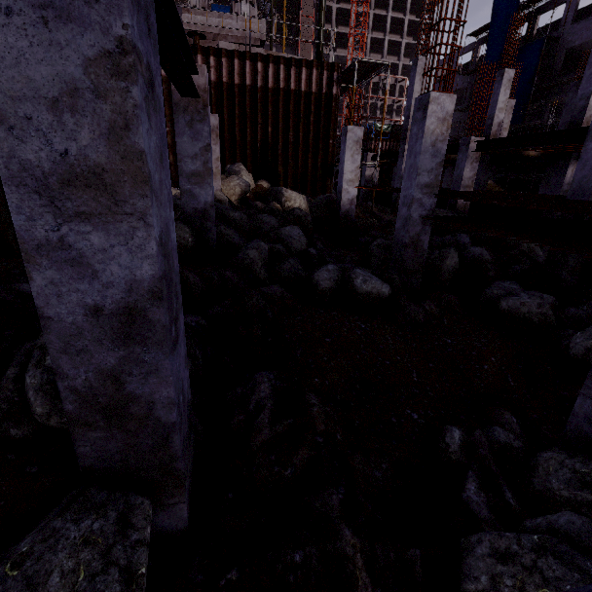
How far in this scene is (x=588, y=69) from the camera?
1211 cm

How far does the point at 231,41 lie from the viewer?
1559cm

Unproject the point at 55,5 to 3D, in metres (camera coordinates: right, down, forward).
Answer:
(-0.94, -1.14, 1.23)

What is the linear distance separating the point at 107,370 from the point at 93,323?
0.99ft

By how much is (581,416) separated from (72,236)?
5.28 meters

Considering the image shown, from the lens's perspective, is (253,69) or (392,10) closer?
(253,69)

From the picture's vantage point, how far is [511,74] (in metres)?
16.0

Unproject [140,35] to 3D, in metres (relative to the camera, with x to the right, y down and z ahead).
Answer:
(-0.72, -1.21, 1.45)

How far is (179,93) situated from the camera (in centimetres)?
532

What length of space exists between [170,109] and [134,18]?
49.0 ft

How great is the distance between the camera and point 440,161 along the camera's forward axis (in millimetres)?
6810

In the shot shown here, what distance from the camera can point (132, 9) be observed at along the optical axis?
1339mm

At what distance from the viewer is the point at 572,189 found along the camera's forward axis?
828 cm

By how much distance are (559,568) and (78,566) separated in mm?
3146

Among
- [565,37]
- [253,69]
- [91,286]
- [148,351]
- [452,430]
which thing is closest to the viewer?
[91,286]

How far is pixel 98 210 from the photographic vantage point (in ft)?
4.98

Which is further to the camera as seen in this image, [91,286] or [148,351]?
[148,351]

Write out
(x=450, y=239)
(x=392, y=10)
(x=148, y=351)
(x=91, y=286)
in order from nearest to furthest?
(x=91, y=286) < (x=148, y=351) < (x=450, y=239) < (x=392, y=10)

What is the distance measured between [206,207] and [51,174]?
16.6 ft

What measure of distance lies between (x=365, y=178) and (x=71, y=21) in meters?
22.2

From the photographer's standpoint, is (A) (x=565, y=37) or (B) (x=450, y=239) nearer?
(B) (x=450, y=239)

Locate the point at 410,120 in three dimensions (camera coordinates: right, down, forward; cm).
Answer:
(593, -908, 1589)

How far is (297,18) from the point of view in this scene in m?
65.0
